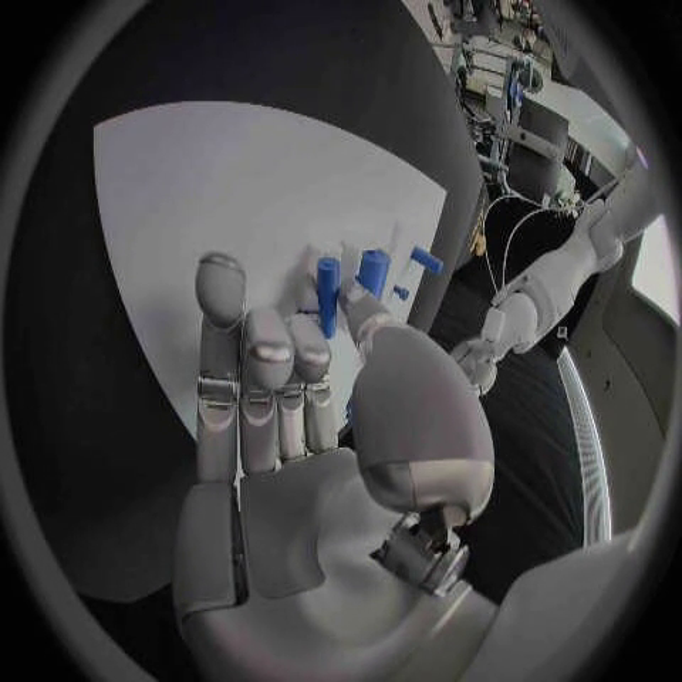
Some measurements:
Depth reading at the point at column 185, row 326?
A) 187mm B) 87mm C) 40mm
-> B) 87mm
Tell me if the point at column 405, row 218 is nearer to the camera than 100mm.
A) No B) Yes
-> A) No
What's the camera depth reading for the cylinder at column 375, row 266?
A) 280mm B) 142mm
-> B) 142mm
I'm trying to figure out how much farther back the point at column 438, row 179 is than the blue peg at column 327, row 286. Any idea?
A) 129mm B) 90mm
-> B) 90mm
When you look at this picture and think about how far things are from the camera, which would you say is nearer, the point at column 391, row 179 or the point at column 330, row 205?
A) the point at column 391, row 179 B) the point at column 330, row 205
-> B) the point at column 330, row 205
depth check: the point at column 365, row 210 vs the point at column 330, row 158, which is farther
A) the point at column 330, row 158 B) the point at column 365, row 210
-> B) the point at column 365, row 210
